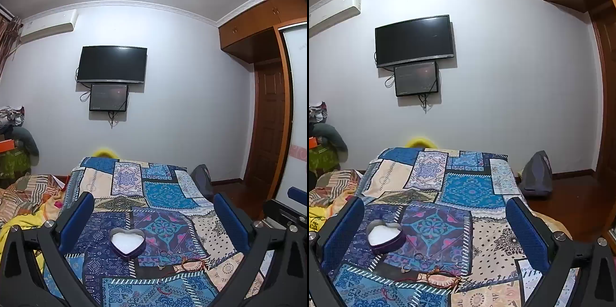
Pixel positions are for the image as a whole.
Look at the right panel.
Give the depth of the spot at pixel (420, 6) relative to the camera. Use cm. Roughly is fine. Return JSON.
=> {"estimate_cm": 122}
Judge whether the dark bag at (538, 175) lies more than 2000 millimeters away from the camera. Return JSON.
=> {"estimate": false}
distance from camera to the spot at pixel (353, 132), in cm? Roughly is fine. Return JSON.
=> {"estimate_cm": 160}
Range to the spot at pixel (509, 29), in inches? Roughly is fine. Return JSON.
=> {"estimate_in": 52}
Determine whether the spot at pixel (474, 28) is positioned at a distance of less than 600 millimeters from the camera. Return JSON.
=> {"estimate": false}
